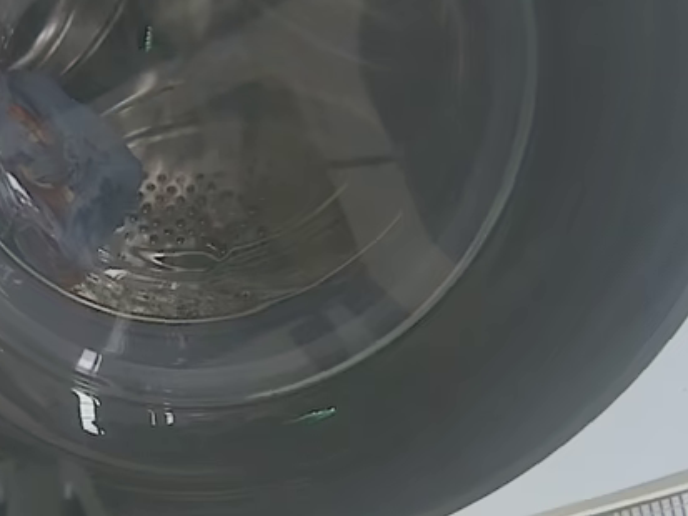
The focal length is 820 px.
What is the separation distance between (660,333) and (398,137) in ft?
0.483

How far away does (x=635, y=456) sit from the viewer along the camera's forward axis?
1.683ft

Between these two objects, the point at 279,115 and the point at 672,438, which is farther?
the point at 672,438

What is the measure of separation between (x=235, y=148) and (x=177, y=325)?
10.2 cm

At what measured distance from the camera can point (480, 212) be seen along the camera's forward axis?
429mm

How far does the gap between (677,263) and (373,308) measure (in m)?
0.131

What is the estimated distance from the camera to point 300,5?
0.409 m

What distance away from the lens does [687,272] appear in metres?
0.417

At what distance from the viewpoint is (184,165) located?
17.15 inches

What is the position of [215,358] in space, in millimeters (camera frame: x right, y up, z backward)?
(-68, -56, -461)

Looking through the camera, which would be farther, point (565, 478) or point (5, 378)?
point (565, 478)

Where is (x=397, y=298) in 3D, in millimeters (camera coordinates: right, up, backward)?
(26, -22, -451)

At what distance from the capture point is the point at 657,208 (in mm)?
410

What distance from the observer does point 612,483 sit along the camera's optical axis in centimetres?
51.3

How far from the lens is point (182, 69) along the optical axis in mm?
416

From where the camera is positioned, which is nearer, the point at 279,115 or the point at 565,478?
the point at 279,115

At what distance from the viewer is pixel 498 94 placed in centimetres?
41.4

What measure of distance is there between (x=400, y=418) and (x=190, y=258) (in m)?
0.139

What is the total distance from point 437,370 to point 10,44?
0.872 ft

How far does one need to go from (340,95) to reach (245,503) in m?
0.214

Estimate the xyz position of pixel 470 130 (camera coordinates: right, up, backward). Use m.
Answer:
(0.054, 0.056, -0.423)
